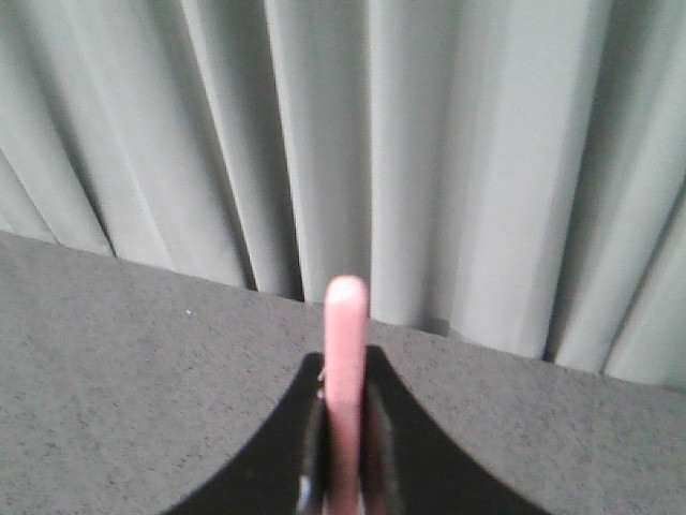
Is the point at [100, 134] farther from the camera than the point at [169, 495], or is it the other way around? point at [100, 134]
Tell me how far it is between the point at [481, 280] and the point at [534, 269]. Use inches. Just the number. 2.3
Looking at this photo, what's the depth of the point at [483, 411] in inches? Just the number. 19.3
